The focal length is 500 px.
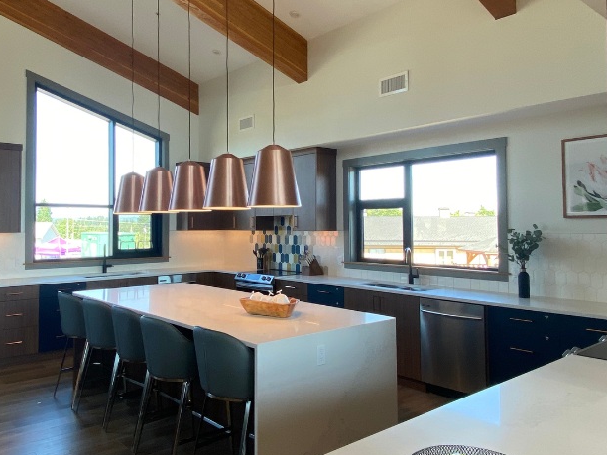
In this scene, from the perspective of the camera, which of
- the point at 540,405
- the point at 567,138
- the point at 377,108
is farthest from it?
the point at 377,108

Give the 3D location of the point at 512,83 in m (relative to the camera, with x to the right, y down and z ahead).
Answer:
(1.61, -1.11, 4.09)

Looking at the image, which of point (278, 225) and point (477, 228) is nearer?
point (477, 228)

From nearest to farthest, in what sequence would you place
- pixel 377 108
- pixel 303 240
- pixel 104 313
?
1. pixel 104 313
2. pixel 377 108
3. pixel 303 240

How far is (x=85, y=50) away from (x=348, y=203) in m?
3.73

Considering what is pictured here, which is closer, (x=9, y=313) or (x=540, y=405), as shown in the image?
(x=540, y=405)

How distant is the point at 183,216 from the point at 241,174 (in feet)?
12.3

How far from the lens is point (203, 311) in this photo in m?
3.35

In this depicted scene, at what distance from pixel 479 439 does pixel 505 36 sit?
3.65 m

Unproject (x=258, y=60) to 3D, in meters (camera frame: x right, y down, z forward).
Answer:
(-0.59, -2.13, 6.49)

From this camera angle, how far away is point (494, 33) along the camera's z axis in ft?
13.9

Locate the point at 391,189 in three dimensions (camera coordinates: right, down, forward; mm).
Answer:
(942, -403, 5555)

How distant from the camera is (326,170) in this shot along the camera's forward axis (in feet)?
19.1

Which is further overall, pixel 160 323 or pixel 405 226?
pixel 405 226

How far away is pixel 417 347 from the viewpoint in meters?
4.50

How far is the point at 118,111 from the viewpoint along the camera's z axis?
642cm

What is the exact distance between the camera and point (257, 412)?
2468mm

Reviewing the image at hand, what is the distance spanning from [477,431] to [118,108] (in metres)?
6.17

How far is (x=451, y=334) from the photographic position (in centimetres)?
423

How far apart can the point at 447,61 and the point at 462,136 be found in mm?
718

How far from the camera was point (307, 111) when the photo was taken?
582 cm

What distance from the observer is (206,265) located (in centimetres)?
739

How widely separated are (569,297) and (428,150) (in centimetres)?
187
